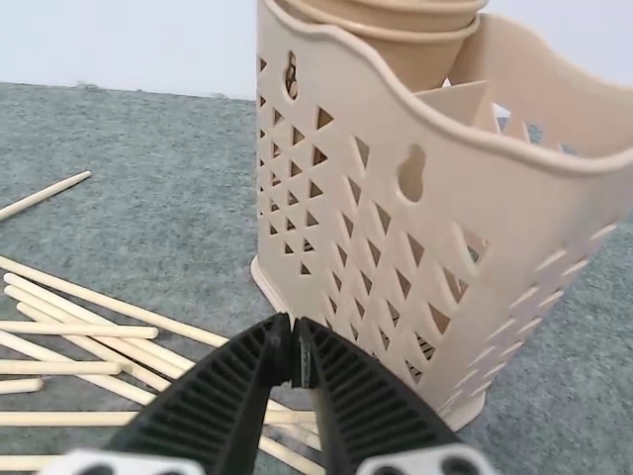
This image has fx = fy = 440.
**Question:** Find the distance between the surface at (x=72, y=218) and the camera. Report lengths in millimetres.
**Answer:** 280 mm

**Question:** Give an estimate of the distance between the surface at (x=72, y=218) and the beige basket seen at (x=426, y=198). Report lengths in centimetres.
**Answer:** 24.4 cm

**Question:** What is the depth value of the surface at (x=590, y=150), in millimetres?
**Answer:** 149 mm

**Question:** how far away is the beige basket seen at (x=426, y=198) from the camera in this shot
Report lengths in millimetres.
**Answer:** 122 mm

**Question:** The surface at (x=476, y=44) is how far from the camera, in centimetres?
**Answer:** 17.0 cm

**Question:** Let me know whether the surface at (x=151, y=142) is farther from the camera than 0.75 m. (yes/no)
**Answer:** No

